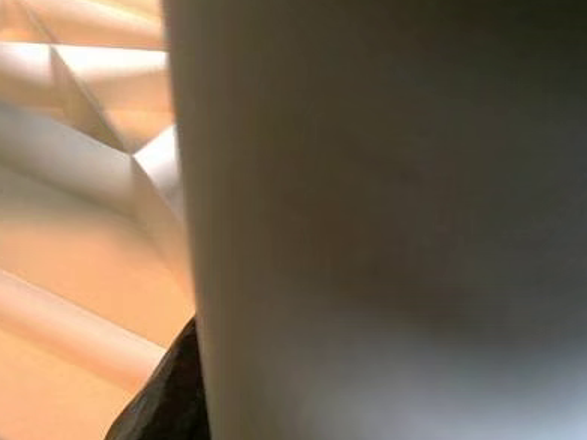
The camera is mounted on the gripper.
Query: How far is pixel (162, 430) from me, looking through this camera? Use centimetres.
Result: Roughly 6.2 cm
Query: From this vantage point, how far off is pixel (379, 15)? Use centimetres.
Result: Roughly 4.5 cm
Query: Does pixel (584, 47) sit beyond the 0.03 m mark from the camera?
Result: Yes
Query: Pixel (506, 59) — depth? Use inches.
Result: Roughly 1.7 in
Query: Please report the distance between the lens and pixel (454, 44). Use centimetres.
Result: Roughly 4.4 cm
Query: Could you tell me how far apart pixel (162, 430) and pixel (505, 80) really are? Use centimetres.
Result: Roughly 4.7 cm
